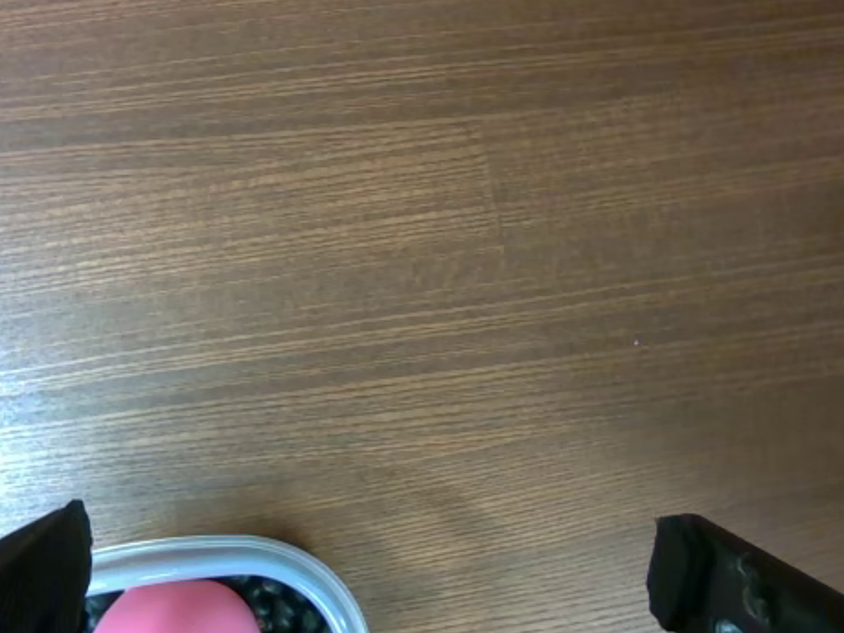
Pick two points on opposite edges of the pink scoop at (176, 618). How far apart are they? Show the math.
Actual size ≈ 5.2 cm
Edges: (102, 618), (254, 618)
Size in the image = 254 - 102 = 152 px
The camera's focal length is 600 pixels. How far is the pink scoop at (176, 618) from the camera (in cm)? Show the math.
Distance = focal length * actual size / size in the image = 600 * 5.2 / 152 = 20.5 cm
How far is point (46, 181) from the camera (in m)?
0.277
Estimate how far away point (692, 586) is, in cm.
8.8
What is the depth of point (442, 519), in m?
0.270
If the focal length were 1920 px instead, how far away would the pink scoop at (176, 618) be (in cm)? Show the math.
Distance = focal length * actual size / size in the image = 1920 * 5.2 / 152 = 65.7 cm
